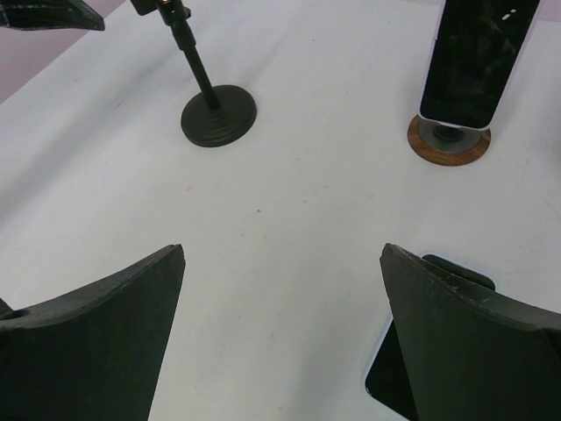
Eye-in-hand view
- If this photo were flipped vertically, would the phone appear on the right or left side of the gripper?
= right
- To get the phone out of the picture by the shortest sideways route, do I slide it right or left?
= right
